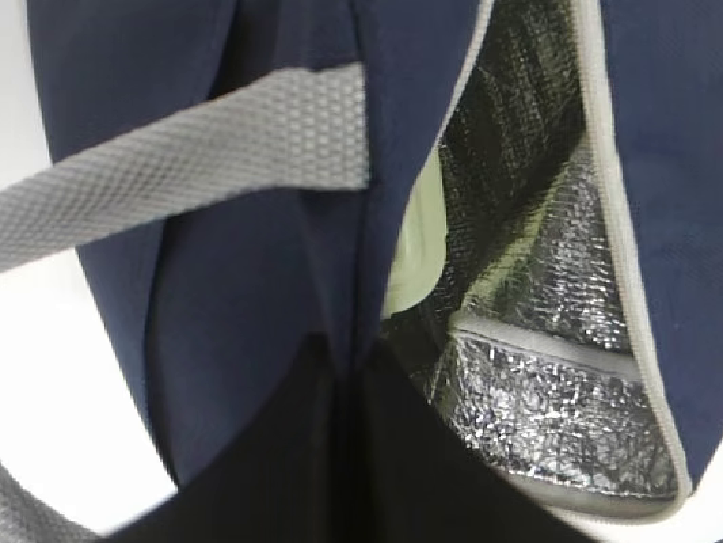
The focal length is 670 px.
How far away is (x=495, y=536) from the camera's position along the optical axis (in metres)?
0.06

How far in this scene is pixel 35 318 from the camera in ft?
0.83

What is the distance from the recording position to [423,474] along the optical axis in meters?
0.08

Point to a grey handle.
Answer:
(106, 186)

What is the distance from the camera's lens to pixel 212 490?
0.229 feet

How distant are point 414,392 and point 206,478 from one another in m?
0.04

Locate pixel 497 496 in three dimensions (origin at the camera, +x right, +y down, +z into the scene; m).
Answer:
(0.014, 0.023, 0.072)

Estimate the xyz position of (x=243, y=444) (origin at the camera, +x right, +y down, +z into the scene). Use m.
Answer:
(-0.014, 0.021, 0.081)

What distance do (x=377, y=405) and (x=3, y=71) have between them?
182mm

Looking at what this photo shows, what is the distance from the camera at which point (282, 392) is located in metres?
0.09

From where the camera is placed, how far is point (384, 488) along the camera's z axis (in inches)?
2.89

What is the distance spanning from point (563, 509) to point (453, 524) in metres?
0.17

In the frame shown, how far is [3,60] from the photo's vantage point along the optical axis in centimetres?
20.6

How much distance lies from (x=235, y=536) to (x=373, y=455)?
0.03 meters

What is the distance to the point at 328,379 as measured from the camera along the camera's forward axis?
0.329 feet
